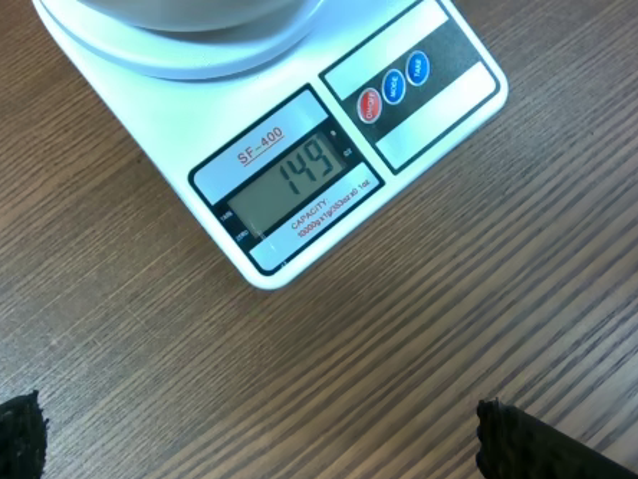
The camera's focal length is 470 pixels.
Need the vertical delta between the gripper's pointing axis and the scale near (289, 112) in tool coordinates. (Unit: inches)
Looking through the wrist camera, the vertical separation between the gripper's forward line and the scale is 1.6 inches up.
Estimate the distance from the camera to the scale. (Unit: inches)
Judging by eye, the scale is 7.9 inches from the camera.
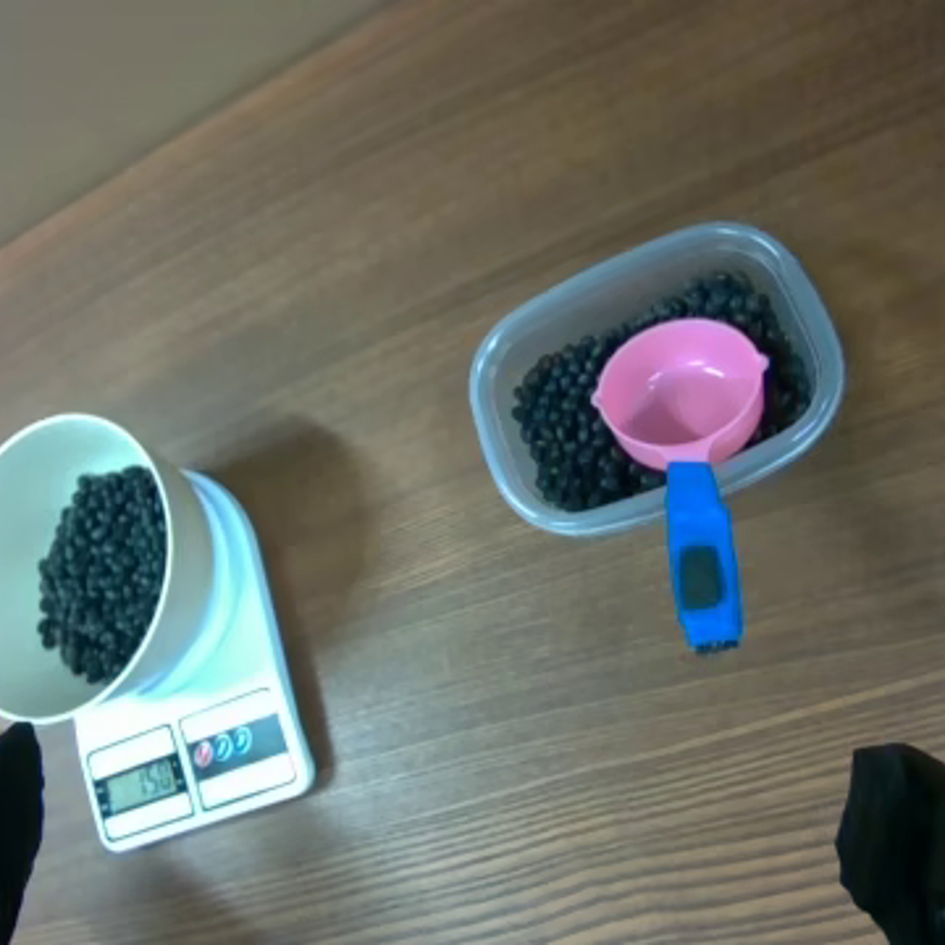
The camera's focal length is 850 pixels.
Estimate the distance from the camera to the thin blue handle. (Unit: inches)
Judging by eye, the thin blue handle is 13.6 inches from the camera.
